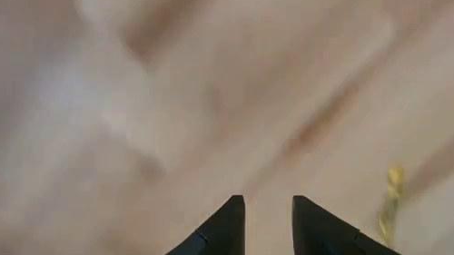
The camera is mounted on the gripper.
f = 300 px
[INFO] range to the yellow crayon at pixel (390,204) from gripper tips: 159 mm
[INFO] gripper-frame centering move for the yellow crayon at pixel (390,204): 104 mm to the right, 56 mm down
